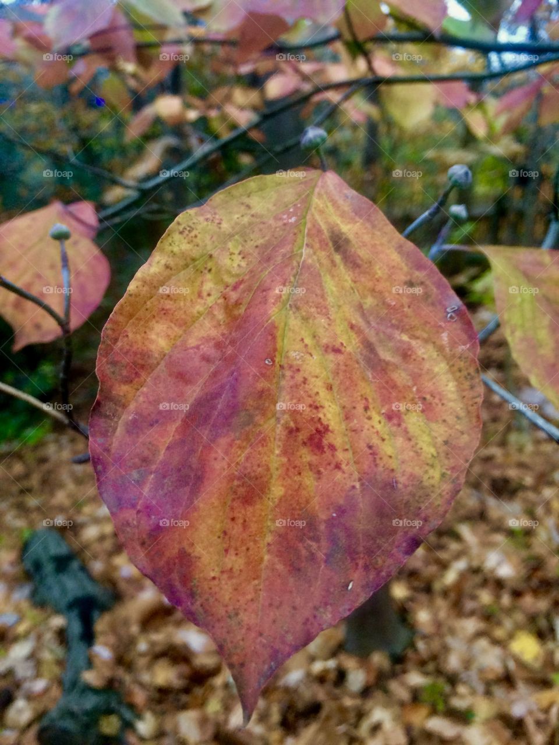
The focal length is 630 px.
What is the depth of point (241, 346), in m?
0.127
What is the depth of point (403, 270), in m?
0.131
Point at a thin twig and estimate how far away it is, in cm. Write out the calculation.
Position in the image: (429, 212)
Endpoints: (404, 237), (453, 184)
Apparent size = √((453 − 404)² + (237 − 184)²) = 72 px
Actual size ≈ 1.9 cm
Distance from the camera = focal length × actual size ÷ apparent size = 630 × 1.9 ÷ 72 = 16.6 cm
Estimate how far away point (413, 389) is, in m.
0.125
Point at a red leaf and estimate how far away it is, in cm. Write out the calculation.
Position in the image: (280, 412)
Endpoints: (247, 715), (317, 174)
Apparent size = √((317 − 247)² + (715 − 174)²) = 546 px
Actual size ≈ 10.6 cm
Distance from the camera = focal length × actual size ÷ apparent size = 630 × 10.6 ÷ 546 = 12.2 cm
